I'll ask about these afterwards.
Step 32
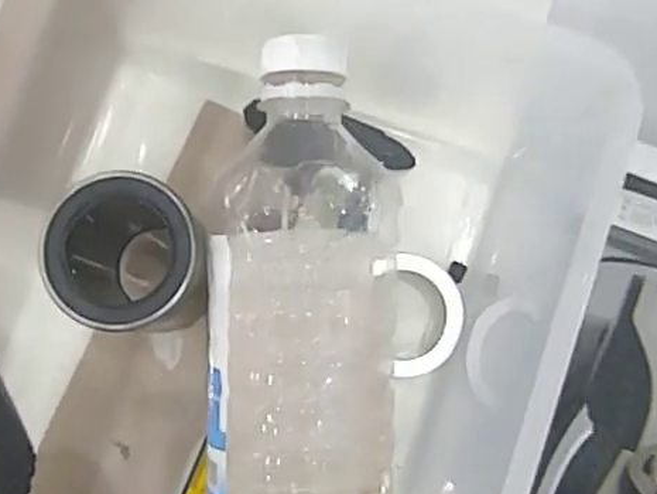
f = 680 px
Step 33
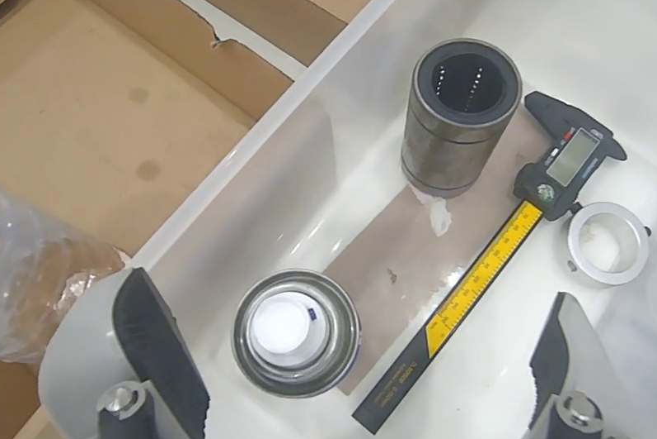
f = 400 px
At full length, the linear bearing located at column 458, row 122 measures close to 8 cm.
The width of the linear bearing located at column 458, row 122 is 5 cm.
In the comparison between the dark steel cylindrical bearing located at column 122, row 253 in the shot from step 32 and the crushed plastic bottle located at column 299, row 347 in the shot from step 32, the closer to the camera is the crushed plastic bottle.
